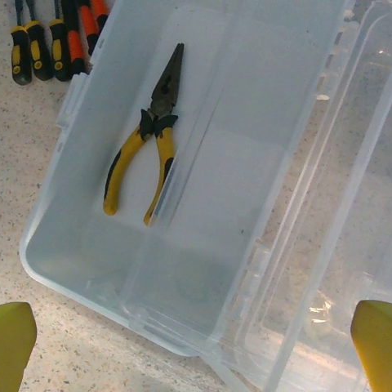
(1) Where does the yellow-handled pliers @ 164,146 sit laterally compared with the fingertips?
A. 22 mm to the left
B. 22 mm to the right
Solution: A
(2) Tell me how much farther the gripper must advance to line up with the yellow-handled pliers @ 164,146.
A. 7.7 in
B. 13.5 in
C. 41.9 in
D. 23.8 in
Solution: A
